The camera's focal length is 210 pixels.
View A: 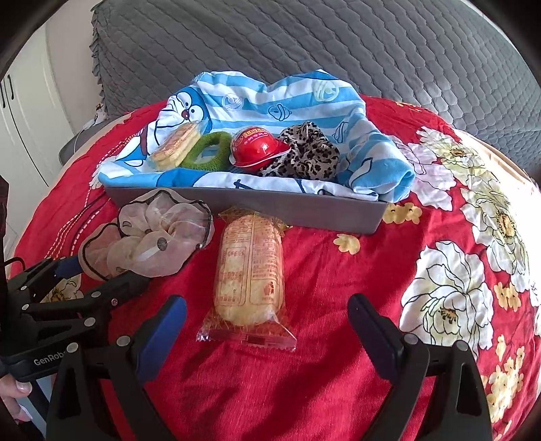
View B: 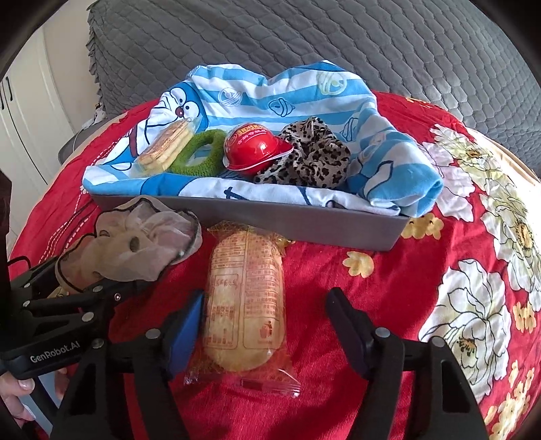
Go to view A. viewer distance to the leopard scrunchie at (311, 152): 7.1 in
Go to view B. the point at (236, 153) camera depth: 6.1 in
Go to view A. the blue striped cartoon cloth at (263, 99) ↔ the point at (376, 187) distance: 9.4 in
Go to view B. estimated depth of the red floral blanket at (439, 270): 4.0 in
